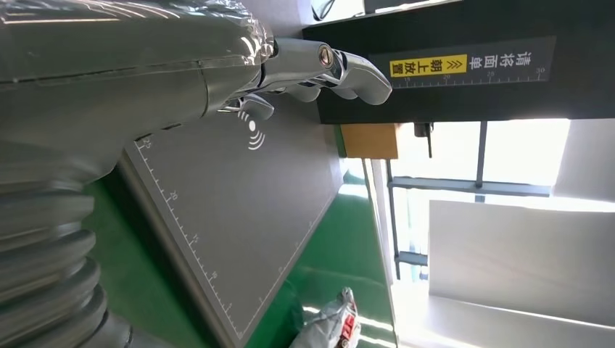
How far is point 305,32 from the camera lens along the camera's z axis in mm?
423
